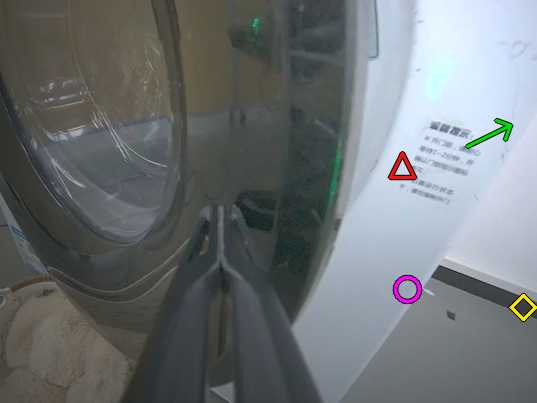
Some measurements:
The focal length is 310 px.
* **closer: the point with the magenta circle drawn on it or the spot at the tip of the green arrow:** spot at the tip of the green arrow
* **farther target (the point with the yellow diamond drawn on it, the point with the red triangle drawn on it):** point with the yellow diamond drawn on it
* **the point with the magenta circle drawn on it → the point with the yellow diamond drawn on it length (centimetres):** 71.6
